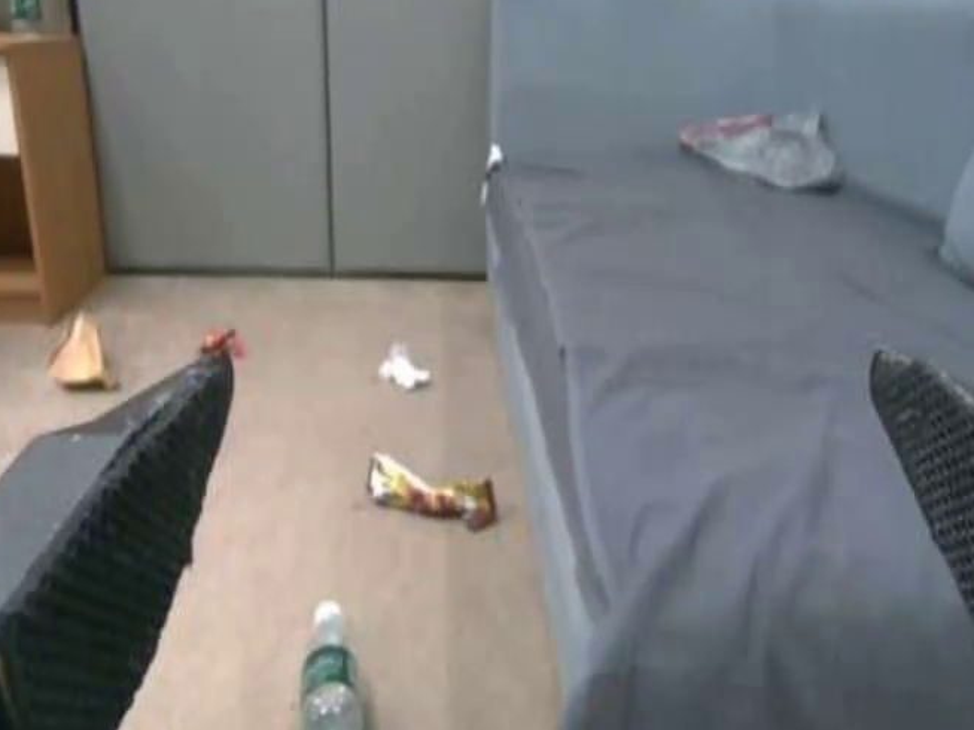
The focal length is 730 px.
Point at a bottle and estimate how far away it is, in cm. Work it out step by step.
Location: (334, 709)
Opposite edges: (301, 684), (358, 684)
Span in pixels = 358 − 301 = 57 px
Physical span ≈ 5.7 cm
Depth = focal length × physical span / span in pixels = 730 × 5.7 / 57 = 73.0 cm
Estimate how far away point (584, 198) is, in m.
1.168
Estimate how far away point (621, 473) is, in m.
0.503
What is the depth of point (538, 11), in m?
1.619
